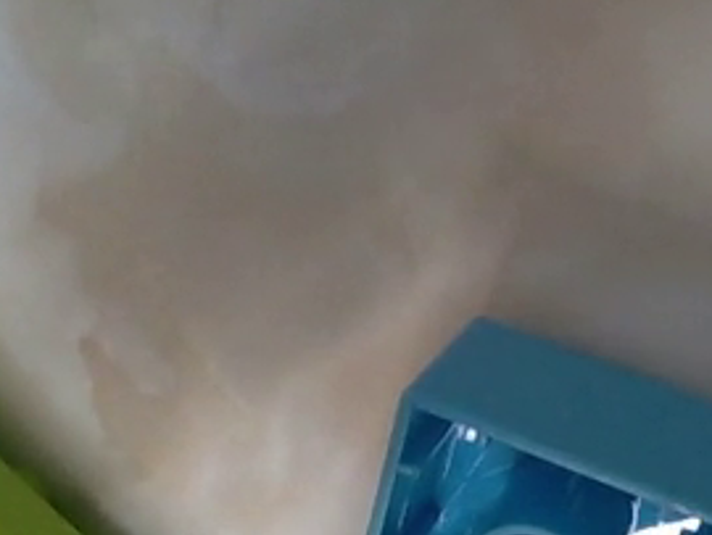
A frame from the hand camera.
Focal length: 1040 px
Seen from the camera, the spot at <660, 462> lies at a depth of 3.4 inches.
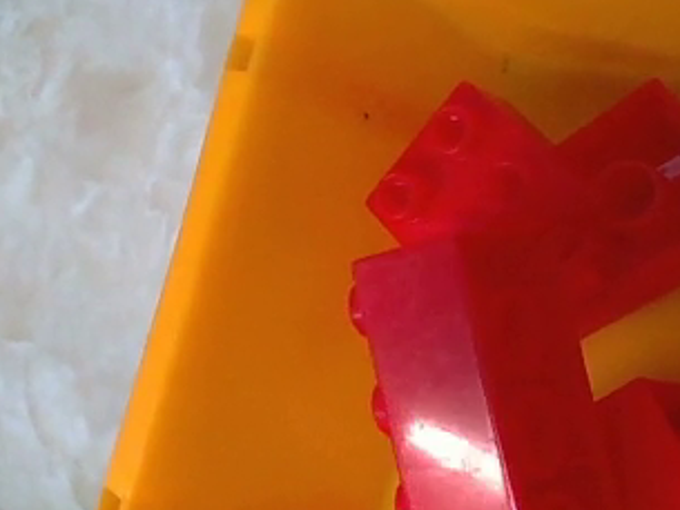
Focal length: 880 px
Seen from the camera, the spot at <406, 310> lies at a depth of 5.6 inches.
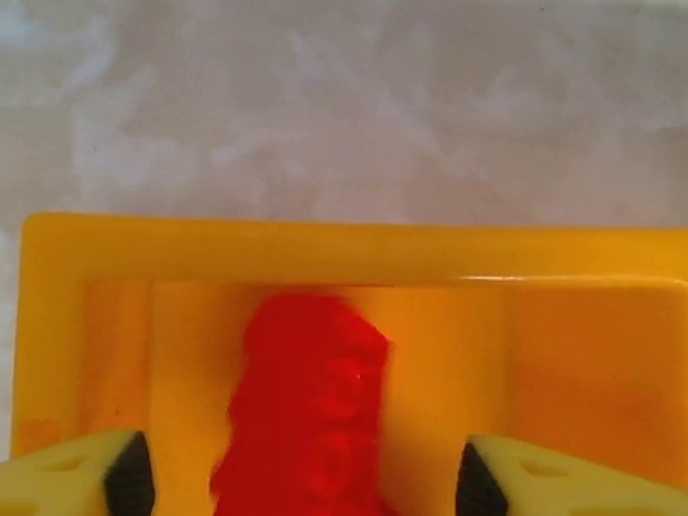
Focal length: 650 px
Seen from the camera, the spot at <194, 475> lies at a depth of 6.9 inches.
